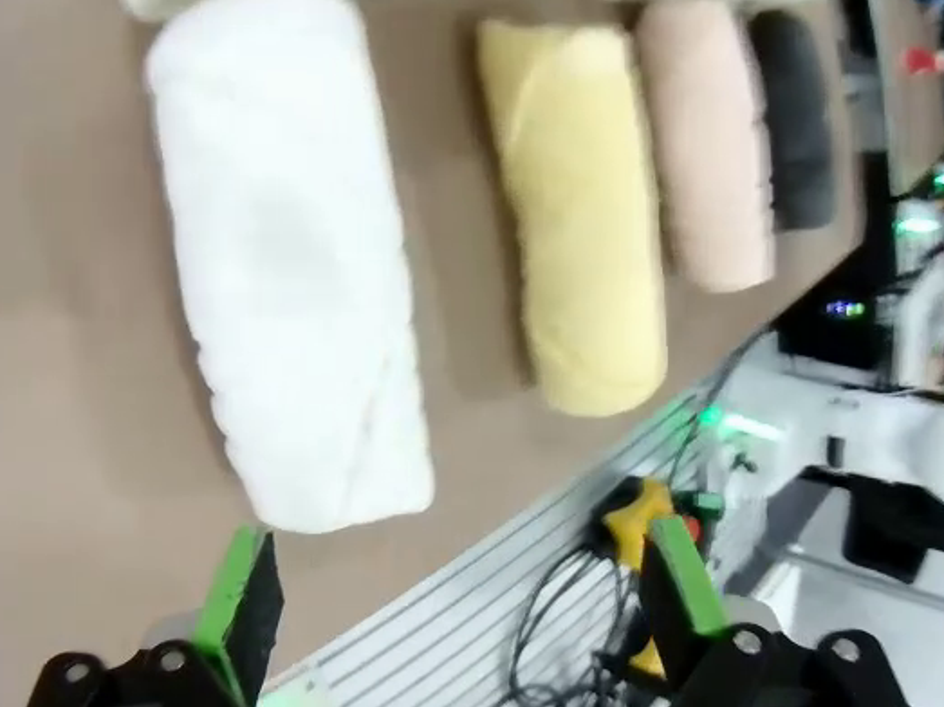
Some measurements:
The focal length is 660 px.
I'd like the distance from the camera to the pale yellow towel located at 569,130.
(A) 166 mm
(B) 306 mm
(B)
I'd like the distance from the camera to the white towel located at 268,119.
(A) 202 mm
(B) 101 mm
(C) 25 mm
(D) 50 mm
(A)
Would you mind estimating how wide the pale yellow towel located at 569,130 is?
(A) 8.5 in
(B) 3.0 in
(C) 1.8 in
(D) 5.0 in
(B)
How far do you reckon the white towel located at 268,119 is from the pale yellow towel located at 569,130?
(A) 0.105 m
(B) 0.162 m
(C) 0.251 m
(B)
